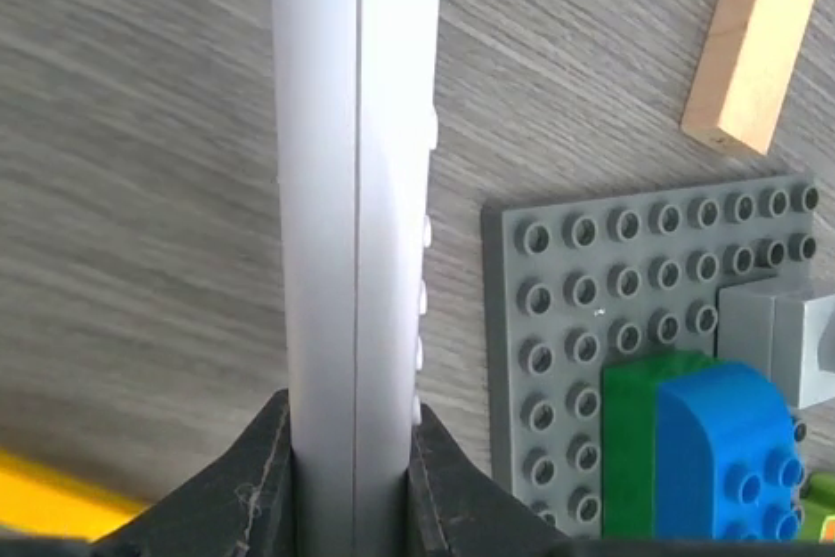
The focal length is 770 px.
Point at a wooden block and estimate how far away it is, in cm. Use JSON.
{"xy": [761, 20], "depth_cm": 22.4}
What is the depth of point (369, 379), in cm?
9.9
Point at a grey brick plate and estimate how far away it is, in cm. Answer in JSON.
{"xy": [641, 344], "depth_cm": 22.7}
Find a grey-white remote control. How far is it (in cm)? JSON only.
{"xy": [358, 166], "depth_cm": 8.5}
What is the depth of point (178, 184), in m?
0.168
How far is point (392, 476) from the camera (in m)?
0.108
